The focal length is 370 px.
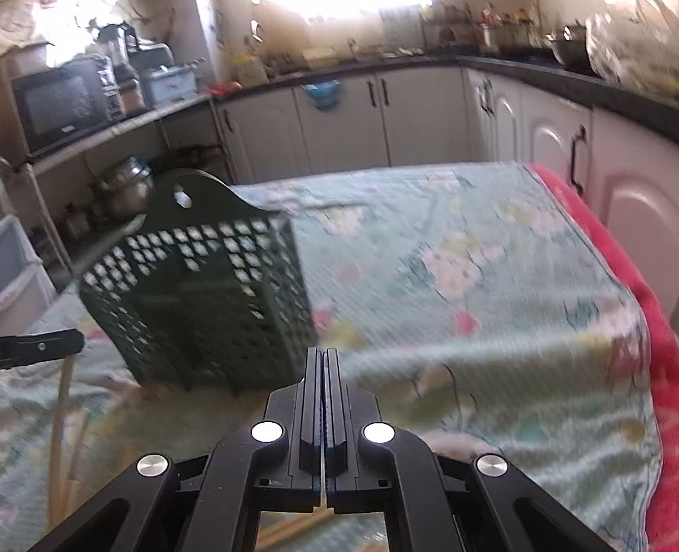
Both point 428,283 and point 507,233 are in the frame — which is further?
point 507,233

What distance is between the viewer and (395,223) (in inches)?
18.33

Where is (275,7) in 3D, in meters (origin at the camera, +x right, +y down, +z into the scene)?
(-0.378, -1.674, 1.792)

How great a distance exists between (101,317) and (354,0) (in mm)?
2326

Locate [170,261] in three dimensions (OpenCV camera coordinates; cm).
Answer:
(-13.9, -1.2, 27.9)

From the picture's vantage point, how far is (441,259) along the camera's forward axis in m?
0.380

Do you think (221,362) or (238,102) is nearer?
(221,362)

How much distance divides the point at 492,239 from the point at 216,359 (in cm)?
32.1

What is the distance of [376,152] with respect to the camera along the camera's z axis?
173.4 centimetres

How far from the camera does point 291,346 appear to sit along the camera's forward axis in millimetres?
245

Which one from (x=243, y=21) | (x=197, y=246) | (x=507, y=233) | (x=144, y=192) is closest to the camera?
(x=197, y=246)

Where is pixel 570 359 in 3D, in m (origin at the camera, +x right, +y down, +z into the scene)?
(0.170, 0.061, 0.224)

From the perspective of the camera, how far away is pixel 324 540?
6.59 inches

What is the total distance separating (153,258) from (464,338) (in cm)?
27.9

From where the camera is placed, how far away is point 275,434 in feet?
0.246

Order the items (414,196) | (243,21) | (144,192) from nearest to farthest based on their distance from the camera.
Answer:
(414,196) → (144,192) → (243,21)

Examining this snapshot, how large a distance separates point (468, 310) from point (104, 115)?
1.297 metres

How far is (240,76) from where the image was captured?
194.9 centimetres

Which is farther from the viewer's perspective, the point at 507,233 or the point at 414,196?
the point at 414,196

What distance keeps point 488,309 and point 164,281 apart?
0.904ft

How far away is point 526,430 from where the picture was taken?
20.2cm

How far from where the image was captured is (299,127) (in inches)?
67.16

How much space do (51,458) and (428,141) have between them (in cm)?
179.9
